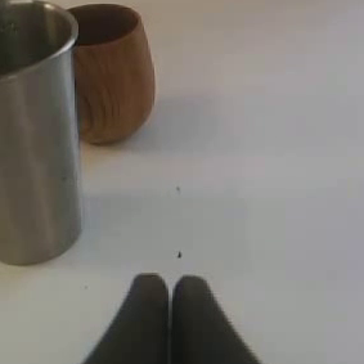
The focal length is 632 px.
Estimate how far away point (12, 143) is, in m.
0.284
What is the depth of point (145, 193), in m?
0.391
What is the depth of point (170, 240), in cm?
35.4
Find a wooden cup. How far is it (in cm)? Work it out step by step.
Position in the image: (112, 68)
Edge pixels: (109, 4), (119, 141)
Span in the image = √((119 - 109)² + (141 - 4)²) = 137 px
Real span ≈ 9.0 cm
Distance = focal length · real span / span in the image = 632 · 9.0 / 137 = 41.5 cm
